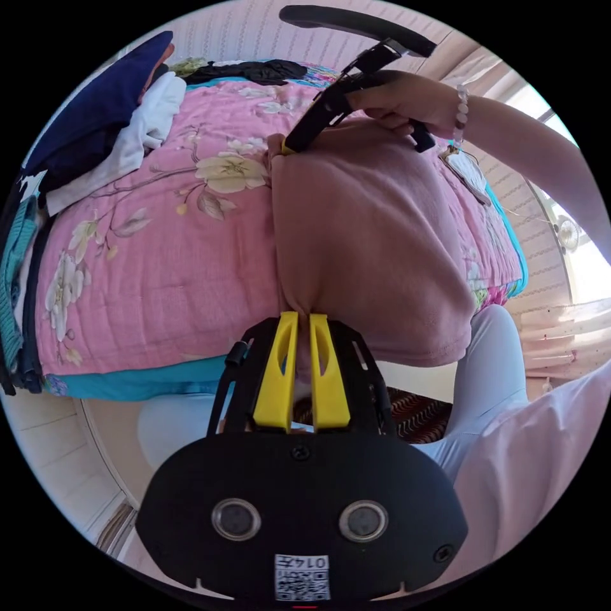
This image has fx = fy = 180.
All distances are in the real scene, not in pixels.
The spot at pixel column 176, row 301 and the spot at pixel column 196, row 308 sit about 2.4 centimetres from each other.
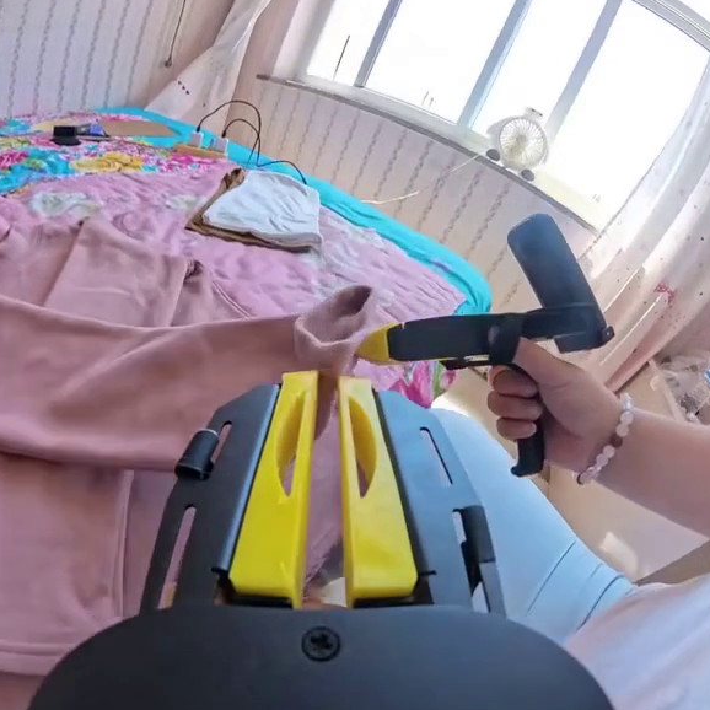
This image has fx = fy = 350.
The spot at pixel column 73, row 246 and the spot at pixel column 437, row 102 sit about 184.3 centimetres from each other.
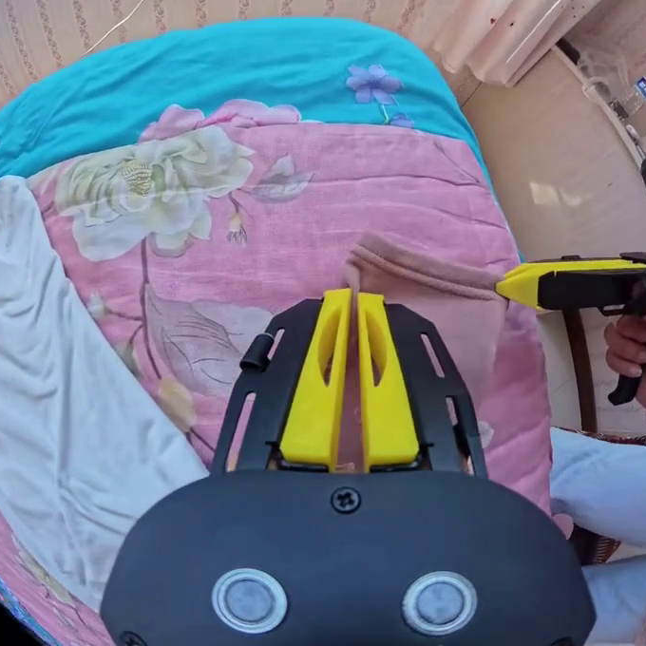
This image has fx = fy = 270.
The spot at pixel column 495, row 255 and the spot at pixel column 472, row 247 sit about 1.8 centimetres from each other.
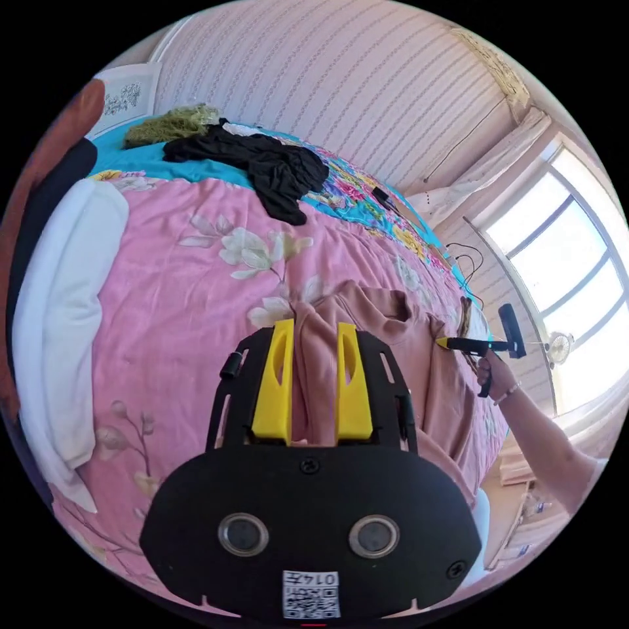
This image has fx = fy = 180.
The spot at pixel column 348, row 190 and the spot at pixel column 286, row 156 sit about 33.5 centimetres from each other.
